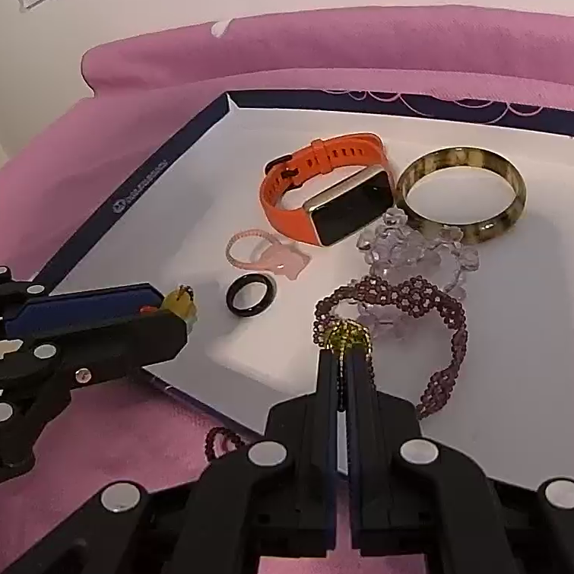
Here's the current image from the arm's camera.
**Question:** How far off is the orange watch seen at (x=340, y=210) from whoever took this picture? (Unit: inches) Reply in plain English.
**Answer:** The z-distance from the camera to the orange watch seen at (x=340, y=210) is 8.0 inches.

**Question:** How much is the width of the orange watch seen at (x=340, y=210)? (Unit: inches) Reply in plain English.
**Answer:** The true width of the orange watch seen at (x=340, y=210) is 2.4 inches.

